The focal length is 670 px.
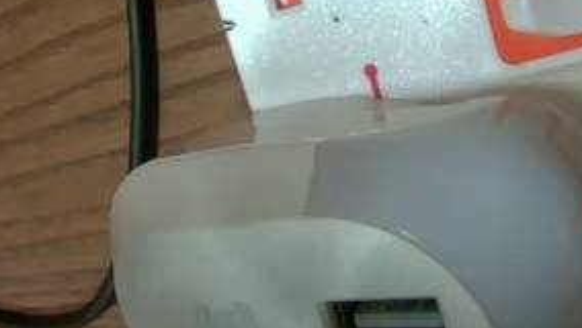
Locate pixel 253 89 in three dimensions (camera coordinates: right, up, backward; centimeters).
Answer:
(-0.6, 1.3, -11.1)

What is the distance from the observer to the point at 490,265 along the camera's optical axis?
0.071 meters

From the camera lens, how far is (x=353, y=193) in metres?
0.075

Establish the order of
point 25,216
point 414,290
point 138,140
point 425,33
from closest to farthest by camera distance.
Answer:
point 414,290
point 425,33
point 138,140
point 25,216

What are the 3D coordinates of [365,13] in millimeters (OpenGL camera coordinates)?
(11, 23, -98)

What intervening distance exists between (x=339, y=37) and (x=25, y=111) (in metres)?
0.108

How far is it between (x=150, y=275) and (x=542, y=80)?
0.059 m

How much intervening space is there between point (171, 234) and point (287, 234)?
17mm

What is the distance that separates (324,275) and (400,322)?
0.010m

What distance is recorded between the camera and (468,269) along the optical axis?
0.232 ft

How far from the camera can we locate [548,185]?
0.238ft

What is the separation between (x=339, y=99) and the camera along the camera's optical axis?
103 mm

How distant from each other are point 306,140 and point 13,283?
6.04 inches

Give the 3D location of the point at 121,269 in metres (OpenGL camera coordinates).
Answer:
(-0.023, -0.014, -0.093)

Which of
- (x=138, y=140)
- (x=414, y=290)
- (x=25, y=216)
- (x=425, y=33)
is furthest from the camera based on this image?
(x=25, y=216)

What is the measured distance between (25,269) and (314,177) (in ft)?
0.488

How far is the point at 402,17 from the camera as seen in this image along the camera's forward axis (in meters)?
0.096

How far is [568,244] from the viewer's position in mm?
71

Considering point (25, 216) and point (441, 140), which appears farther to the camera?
point (25, 216)

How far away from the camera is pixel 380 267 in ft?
0.244

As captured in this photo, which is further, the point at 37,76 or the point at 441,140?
the point at 37,76

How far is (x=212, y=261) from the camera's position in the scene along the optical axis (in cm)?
8.4
